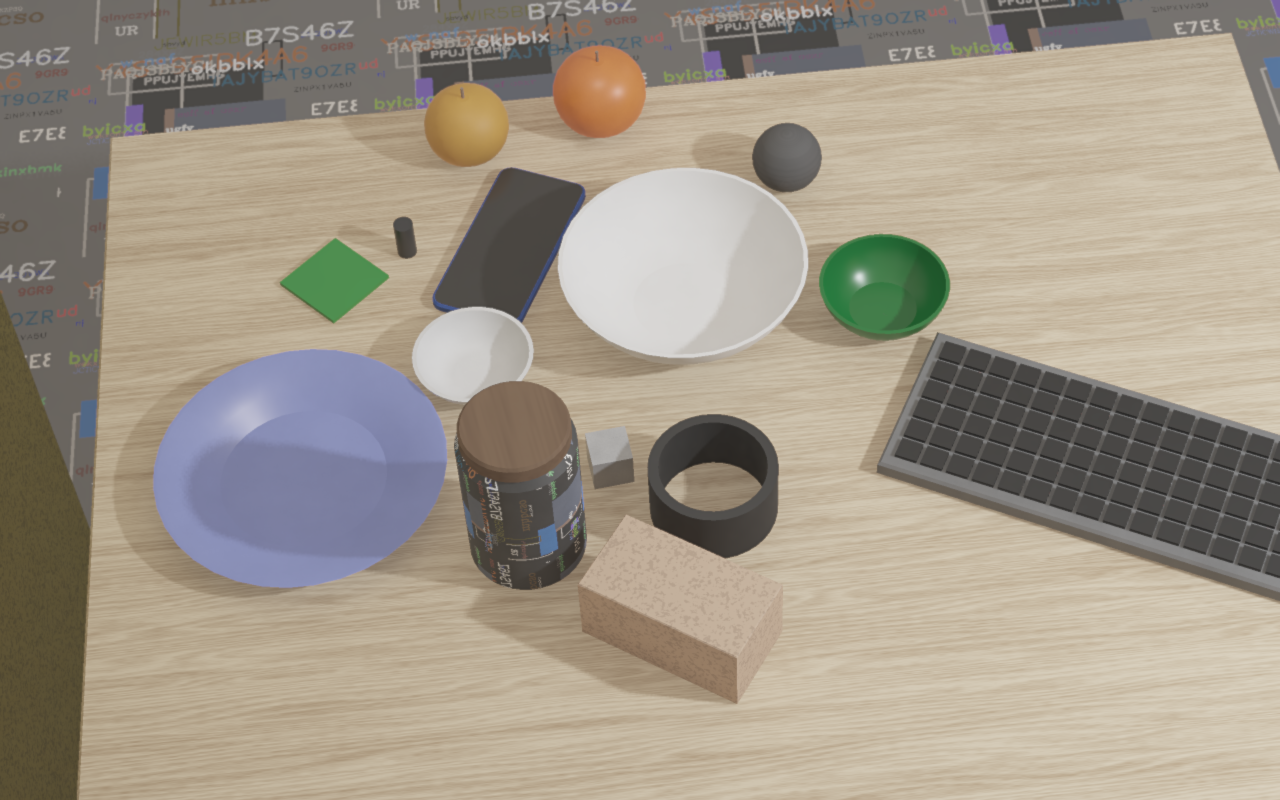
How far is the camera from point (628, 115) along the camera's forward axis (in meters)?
1.920

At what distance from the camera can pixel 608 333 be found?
5.923 feet

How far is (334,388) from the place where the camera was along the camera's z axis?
179.7cm

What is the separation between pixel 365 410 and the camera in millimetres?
1788

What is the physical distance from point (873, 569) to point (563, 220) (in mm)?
391

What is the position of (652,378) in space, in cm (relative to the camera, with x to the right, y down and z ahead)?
(0.9, -1.6, 180.6)

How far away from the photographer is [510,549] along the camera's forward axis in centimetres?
165.2

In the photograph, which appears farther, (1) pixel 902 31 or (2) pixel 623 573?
(1) pixel 902 31

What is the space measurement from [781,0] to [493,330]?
4.103ft

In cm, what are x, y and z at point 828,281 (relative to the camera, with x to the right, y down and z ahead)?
(14.0, -8.8, 182.7)

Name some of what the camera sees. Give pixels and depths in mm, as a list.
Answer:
- bowl (471,352): 1822 mm

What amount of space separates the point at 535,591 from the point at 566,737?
0.387ft

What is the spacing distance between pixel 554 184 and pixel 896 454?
14.59 inches

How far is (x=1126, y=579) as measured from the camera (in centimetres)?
168.4

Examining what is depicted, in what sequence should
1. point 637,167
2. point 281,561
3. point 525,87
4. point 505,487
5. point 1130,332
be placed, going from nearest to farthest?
point 505,487
point 281,561
point 1130,332
point 637,167
point 525,87

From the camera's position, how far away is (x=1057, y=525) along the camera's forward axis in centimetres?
170.4

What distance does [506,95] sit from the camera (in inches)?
113.41

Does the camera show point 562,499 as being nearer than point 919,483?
Yes
